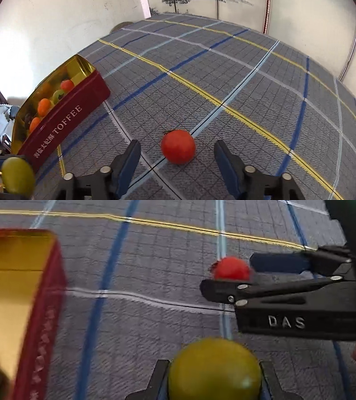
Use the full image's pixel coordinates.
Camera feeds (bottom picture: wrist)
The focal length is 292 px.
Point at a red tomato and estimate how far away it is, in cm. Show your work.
Location: (232, 269)
Opposite edges: (211, 267), (250, 270)
Span in pixels = √((250 - 211)² + (270 - 267)²) = 39 px
Physical span ≈ 3.4 cm
Distance = focal length × physical span / span in pixels = 292 × 3.4 / 39 = 25.5 cm
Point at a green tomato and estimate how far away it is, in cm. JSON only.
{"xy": [214, 380], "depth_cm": 9.6}
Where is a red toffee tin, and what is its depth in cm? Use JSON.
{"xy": [41, 303], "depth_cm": 16.5}
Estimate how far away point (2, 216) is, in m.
0.27
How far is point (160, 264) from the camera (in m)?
0.27
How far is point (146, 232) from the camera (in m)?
0.30
